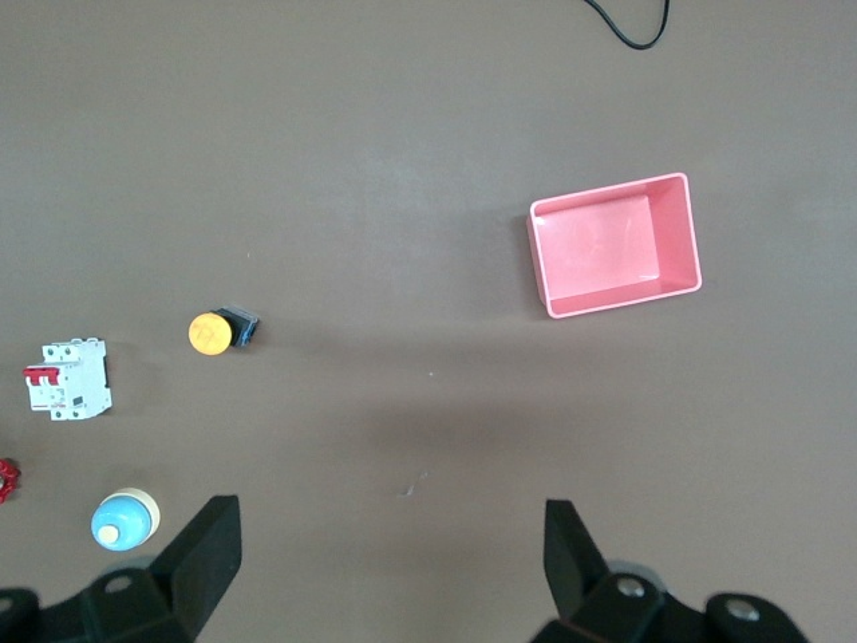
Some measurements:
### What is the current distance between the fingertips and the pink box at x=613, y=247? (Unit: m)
0.449 metres

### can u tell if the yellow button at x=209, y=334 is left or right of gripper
Left

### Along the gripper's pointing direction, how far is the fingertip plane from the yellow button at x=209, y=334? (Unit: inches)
12.5 inches

